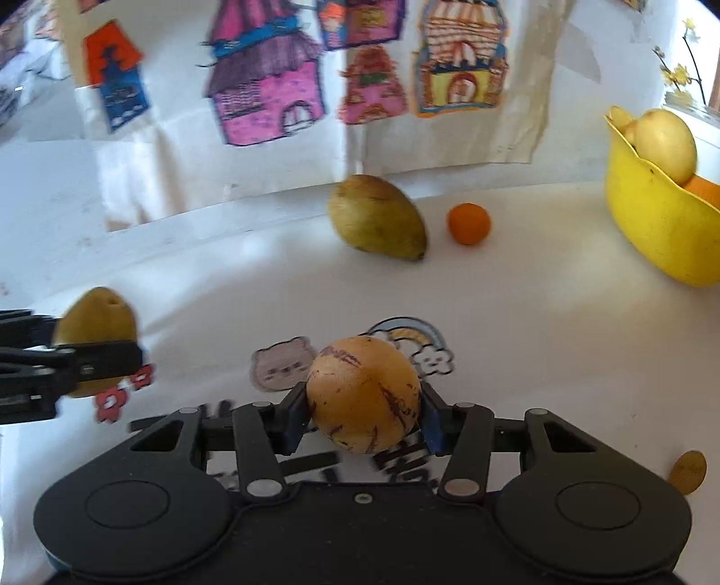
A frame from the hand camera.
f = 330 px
- Compare the point at (400, 362) with the point at (429, 274): which one is closer to the camera?
A) the point at (400, 362) B) the point at (429, 274)
- A) the point at (400, 362)
- Can you tell how far the point at (288, 416) is from the camera?
A) 102 mm B) 30 mm C) 55 mm D) 187 mm
- A) 102 mm
- Could you estimate how far the point at (517, 395) is from the camera?
A) 687 mm B) 340 mm C) 168 mm
- C) 168 mm
